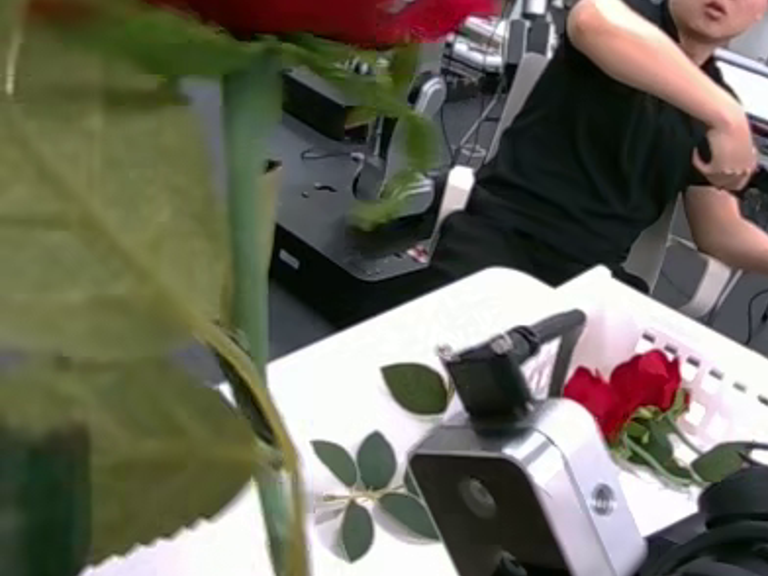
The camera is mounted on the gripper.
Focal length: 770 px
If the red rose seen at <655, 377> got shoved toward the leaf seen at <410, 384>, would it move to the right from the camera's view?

No

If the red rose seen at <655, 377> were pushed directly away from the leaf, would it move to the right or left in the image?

Right

